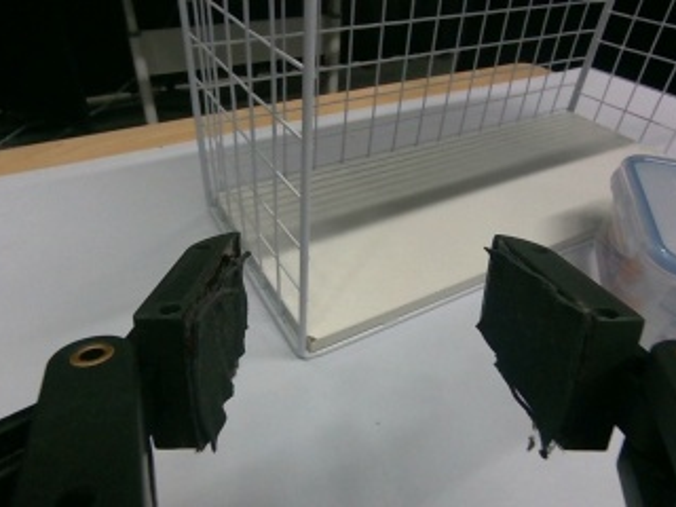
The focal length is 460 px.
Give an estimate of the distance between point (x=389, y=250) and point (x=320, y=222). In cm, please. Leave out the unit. 5.3
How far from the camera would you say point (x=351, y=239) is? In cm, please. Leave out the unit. 30.3
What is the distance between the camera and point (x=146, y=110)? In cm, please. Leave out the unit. 163.2
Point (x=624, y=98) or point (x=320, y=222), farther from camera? point (x=624, y=98)
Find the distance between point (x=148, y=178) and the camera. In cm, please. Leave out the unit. 37.2
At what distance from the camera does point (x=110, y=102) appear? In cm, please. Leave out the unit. 187.8
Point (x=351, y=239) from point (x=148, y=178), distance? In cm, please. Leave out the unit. 18.6
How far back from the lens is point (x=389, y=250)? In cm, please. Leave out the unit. 29.8
